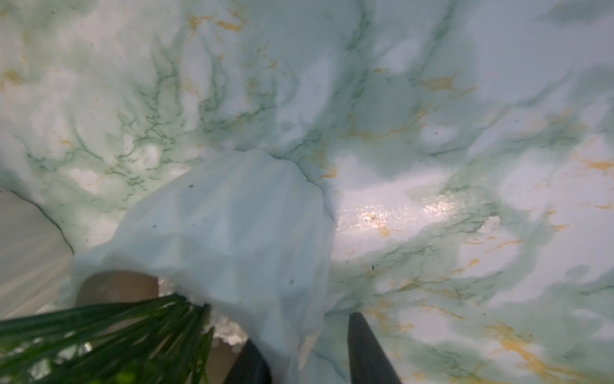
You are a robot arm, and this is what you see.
Input: What's the z-distance of the spot at pixel (60, 25) from the camera, in cm?
Output: 12.8 cm
Input: How far does the spot at pixel (352, 2) lie from the point of view of this shot, in cm?
Output: 10.3 cm
Input: How far from the camera would you say the spot at pixel (231, 158) is, in cm?
Output: 13.4 cm
Input: From this vantage point, how far off is the spot at pixel (104, 201), in cm?
Output: 17.0 cm
Input: Need depth of the spot at pixel (444, 315) from the camera. In cm, please.
Output: 15.6 cm
Input: Guess how far the spot at pixel (215, 54) is from the lens. In cm, please.
Output: 12.0 cm
Input: Between the spot at pixel (444, 315) and the spot at pixel (60, 25), how far is it, in cm?
Output: 25.8 cm
Input: Taking depth into account, what's the distance between the spot at pixel (104, 201) and the spot at pixel (570, 170), in cm?
Output: 25.8 cm
